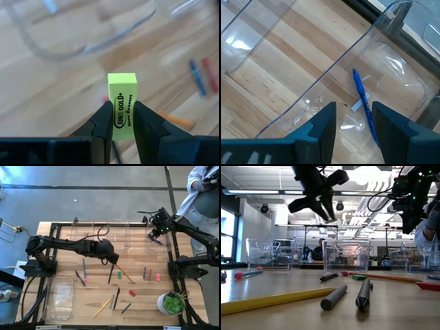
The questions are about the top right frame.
Input: Say how far pixel <375, 108> is from the blue pen seen at <363, 101>. I need it in inches. Number only.
Output: 6
Input: Work out how far pixel <309, 116> is from pixel <417, 79>. I need it in inches. Number only.
Output: 8
Input: I need to know which is nearer the camera, the blue pen seen at <363, 101> or pixel <375, 108>.
Output: pixel <375, 108>
